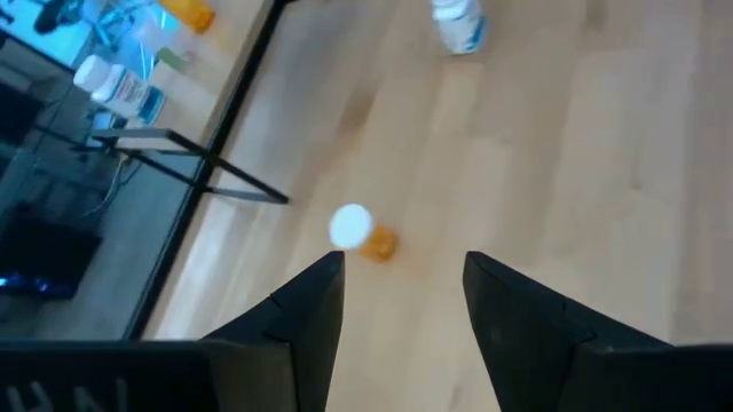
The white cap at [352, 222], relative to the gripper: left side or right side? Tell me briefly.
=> I'm going with left.
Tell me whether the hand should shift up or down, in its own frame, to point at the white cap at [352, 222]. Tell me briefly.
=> Go down.
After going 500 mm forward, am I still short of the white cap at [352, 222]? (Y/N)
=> N
